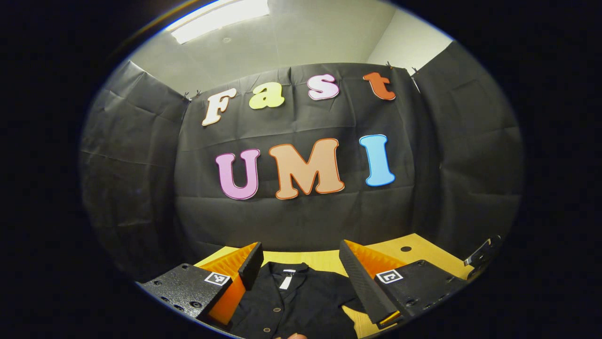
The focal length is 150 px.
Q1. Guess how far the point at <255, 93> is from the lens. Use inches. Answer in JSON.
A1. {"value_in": 31.8}

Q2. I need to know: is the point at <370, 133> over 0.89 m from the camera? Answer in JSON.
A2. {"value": false}

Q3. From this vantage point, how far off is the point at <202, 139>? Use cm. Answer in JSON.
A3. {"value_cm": 82.2}

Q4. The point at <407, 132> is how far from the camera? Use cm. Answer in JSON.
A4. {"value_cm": 63.9}

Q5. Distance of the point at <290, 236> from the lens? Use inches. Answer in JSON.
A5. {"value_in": 27.2}

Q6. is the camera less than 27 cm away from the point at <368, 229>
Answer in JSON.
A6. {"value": false}

